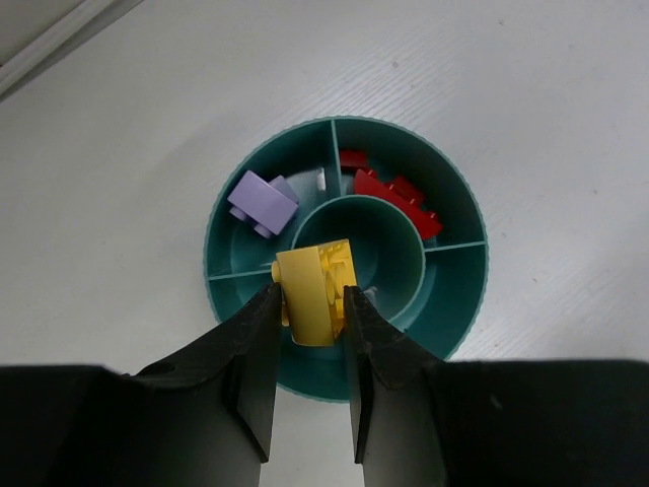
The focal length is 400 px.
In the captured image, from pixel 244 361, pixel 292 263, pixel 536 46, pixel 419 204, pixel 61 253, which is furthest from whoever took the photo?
pixel 536 46

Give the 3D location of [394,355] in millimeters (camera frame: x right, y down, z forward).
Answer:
(14, 21, 80)

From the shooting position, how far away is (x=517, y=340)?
312 mm

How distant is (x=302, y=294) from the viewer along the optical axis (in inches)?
5.21

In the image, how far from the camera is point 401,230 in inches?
7.72

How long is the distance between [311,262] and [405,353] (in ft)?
0.18

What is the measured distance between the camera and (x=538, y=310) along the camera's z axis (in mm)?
313

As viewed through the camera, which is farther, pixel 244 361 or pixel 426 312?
pixel 426 312

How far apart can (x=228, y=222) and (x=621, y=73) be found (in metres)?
0.33

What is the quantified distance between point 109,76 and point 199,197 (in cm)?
10.7

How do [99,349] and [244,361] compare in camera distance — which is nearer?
[244,361]

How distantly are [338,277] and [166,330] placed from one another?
0.20 meters

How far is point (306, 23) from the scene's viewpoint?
0.963 feet

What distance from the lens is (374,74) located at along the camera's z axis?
0.30 m

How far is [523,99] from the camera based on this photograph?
30.9cm

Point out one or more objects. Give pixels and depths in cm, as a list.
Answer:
- yellow brick (316,283): 13.0 cm
- dish (458,304): 22.4 cm

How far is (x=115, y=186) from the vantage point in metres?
0.28

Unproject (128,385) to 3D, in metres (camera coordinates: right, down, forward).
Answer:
(-0.021, 0.014, 0.041)
